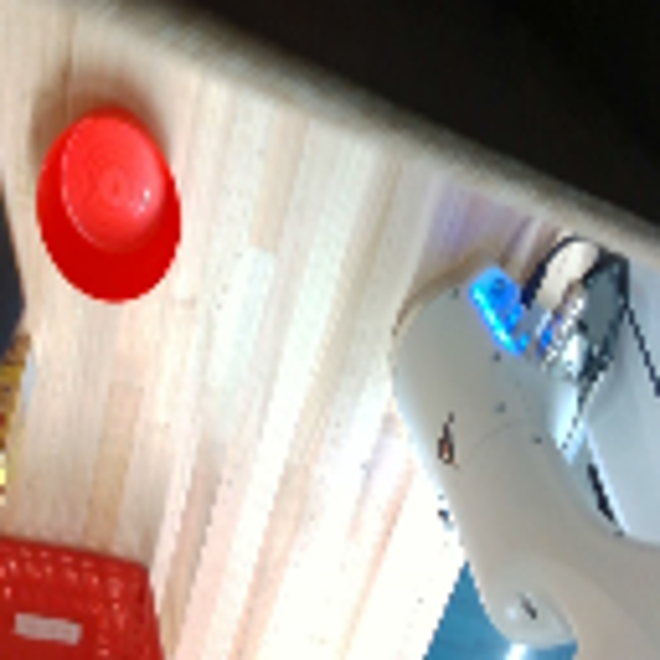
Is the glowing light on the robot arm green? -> No, the glowing light on the arm is blue.
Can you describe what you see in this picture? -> A pale robot arm with a lit-up section reaches over a light wooden surface, with a round red object and part of a red basket-like container also in view.
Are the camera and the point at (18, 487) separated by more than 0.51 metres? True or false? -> True
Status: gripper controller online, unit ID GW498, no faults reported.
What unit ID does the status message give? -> GW498
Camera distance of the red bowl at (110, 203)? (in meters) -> 0.586 metres
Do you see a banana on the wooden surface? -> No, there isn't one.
